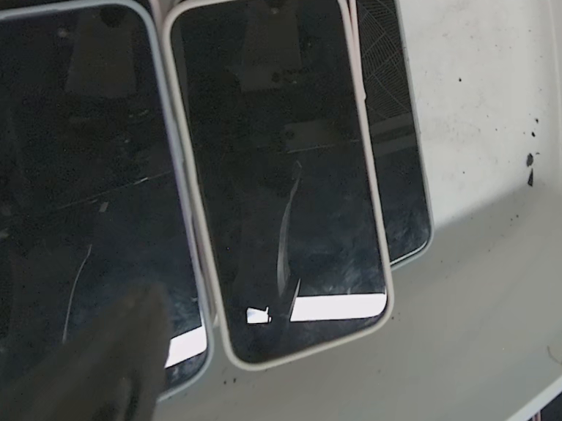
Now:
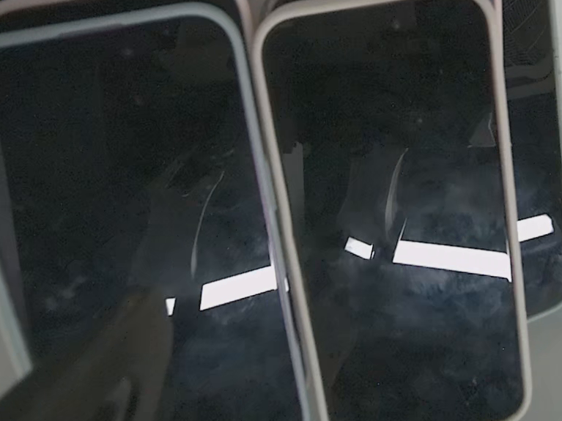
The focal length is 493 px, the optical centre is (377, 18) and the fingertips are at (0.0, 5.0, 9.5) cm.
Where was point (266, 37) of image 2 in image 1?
[174, 22]
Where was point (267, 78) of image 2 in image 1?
[173, 55]
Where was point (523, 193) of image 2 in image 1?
[385, 158]
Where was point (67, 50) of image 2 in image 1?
[11, 30]
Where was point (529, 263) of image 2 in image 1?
[394, 216]
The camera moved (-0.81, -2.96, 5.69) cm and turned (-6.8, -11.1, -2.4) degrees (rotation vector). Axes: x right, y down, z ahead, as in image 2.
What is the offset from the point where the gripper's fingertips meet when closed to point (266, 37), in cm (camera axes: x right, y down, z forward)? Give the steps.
Same point in image 1: (174, 22)
Lens distortion: small
Corrected for the turn = (174, 22) rotated by (6.8, 11.1, 2.4) degrees = (279, -42)
Disparity in y = -42 - 37 = -79 px
Pixels from centre = -42 - 18 = -60 px
Depth = (focal length * move down - pixels from centre * move ahead) / disparity = (493 * (-2.96) - (-60) * 5.69) / (-79) = (-1459.28 - (-341.4)) / (-79) = -1117.88 / (-79) = 14.2 cm
Right of the camera = (x - centre x) * depth / focal length = (266 - 377) * 14.2 / 493 = -3.2 cm
Down from the camera = (y - centre y) * depth / focal length = (37 - 18) * 14.2 / 493 = 0.5 cm
From the fingertips = (right, down, depth) - fingertips = (-3.2, 0.5, 14.2) - (0.0, 5.0, 9.5) = (-3.2, -4.5, 4.7) cm
Would closing now pinch that exact spot? no
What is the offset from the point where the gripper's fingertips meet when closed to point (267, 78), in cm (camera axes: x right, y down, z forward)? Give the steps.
Same point in image 1: (173, 55)
Lens distortion: small
Corrected for the turn = (173, 55) rotated by (6.8, 11.1, 2.4) degrees = (278, -10)
Disparity in y = -10 - 78 = -88 px
Pixels from centre = -10 - 18 = -28 px
Depth = (focal length * move down - pixels from centre * move ahead) / disparity = (493 * (-2.96) - (-28) * 5.69) / (-88) = (-1459.28 - (-159.32)) / (-88) = -1299.96 / (-88) = 14.8 cm
Right of the camera = (x - centre x) * depth / focal length = (267 - 377) * 14.8 / 493 = -3.3 cm
Down from the camera = (y - centre y) * depth / focal length = (78 - 18) * 14.8 / 493 = 1.8 cm
From the fingertips = (right, down, depth) - fingertips = (-3.3, 1.8, 14.8) - (0.0, 5.0, 9.5) = (-3.3, -3.2, 5.3) cm
Would closing now pinch that exact spot? no
